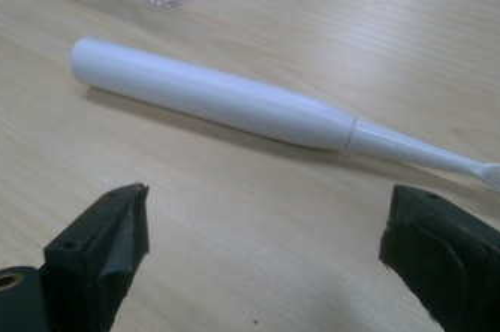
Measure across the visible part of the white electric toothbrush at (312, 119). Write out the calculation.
Real span ≈ 2.2 cm
Edge pixels: (306, 146), (318, 101)
Apparent span = √((318 - 306)² + (146 - 101)²) = 47 px
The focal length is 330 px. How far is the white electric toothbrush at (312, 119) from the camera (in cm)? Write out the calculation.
Depth = focal length · real span / apparent span = 330 · 2.2 / 47 = 15.4 cm
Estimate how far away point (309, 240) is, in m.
0.141
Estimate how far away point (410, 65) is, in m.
0.196
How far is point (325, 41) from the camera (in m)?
0.208
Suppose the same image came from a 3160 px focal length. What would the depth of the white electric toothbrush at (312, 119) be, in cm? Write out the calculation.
Depth = focal length · real span / apparent span = 3160 · 2.2 / 47 = 147.9 cm
